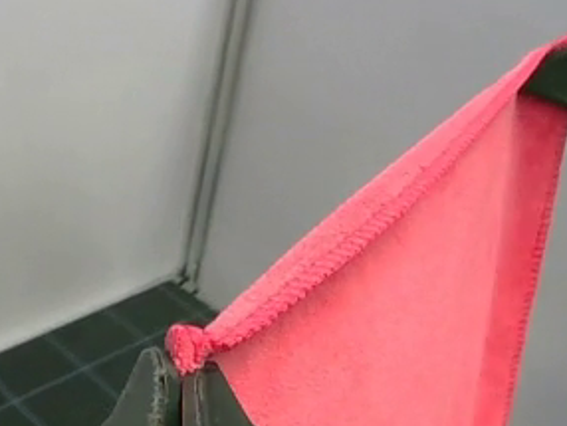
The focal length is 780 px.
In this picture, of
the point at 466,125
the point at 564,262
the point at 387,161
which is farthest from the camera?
the point at 387,161

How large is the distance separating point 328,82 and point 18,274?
1.504 feet

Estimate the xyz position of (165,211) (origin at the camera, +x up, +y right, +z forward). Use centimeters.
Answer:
(0.2, -17.3, 113.0)

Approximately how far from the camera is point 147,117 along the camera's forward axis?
3.341 ft

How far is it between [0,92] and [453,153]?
63.3 centimetres

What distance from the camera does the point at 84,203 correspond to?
0.986 metres

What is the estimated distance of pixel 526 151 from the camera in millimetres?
354

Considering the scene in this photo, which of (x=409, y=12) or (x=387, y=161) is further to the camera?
(x=387, y=161)

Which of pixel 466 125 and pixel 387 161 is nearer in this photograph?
pixel 466 125

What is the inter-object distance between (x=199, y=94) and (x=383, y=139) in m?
0.267

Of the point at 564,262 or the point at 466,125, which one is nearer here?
the point at 466,125

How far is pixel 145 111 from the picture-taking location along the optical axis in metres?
1.009

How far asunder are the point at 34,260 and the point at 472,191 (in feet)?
2.449

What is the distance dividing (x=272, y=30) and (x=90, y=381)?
0.507 m

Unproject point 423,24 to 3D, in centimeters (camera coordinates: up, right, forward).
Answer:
(21.2, 15.6, 92.4)

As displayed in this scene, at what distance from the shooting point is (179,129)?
1.078m

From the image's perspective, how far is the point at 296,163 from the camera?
107.5 cm

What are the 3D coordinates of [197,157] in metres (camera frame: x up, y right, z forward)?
(0.080, -0.127, 1.138)

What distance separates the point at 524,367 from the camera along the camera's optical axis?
0.952 metres

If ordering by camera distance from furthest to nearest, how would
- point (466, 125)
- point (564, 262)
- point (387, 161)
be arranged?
1. point (387, 161)
2. point (564, 262)
3. point (466, 125)

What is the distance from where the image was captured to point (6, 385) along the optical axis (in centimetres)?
89.2

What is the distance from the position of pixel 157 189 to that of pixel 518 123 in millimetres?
794

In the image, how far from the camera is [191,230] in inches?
47.08
